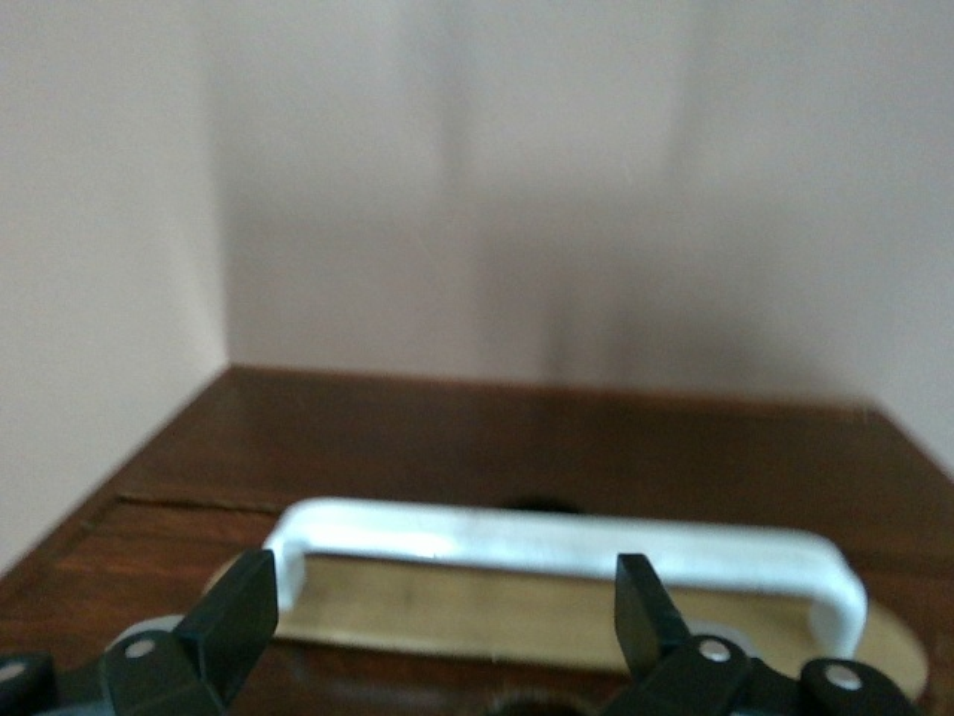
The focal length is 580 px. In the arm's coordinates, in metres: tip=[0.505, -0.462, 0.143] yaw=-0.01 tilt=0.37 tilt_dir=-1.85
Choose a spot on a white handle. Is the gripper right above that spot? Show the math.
White handle: pixel (574, 540)
Going straight down, the gripper lands at: (490, 356)
Error right in the image ~ 0.036 m
Error up in the image ~ 0.014 m (measured parallel to the ground, though from here the point appears below the landing spot)
Image right, in the arm's axes = (cos(yaw), sin(yaw)) = (cos(-0.01), sin(-0.01)) = (1.000, -0.010)
Image up, in the arm's axes = (-sin(yaw), cos(yaw)) = (0.010, 1.000)
Move = error right * image right + error up * image up = 0.036 * (1.000, -0.010) + 0.014 * (0.010, 1.000) = (0.036, 0.014) m
New position = tip + move = (0.505, -0.462) + (0.036, 0.014) = (0.541, -0.448) m
Distance to move = sqrt(0.036**2 + 0.014**2) = 0.039 m
Lined up (within 0.02 m)? 0.039 >= 0.02, so no
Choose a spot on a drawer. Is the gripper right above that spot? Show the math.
Drawer: pixel (568, 634)
Going straight down, the gripper lands at: (490, 356)
Error right in the image ~ 0.036 m
Error up in the image ~ -0.015 m
Image right, in the arm's axes = (cos(yaw), sin(yaw)) = (cos(-0.01), sin(-0.01)) = (1.000, -0.010)
Image up, in the arm's axes = (-sin(yaw), cos(yaw)) = (0.010, 1.000)
Move = error right * image right + error up * image up = 0.036 * (1.000, -0.010) + (-0.015) * (0.010, 1.000) = (0.036, -0.015) m
New position = tip + move = (0.505, -0.462) + (0.036, -0.015) = (0.541, -0.477) m
Distance to move = sqrt(0.036**2 + (-0.015)**2) = 0.039 m
Lined up (within 0.02 m)? 0.039 >= 0.02, so no
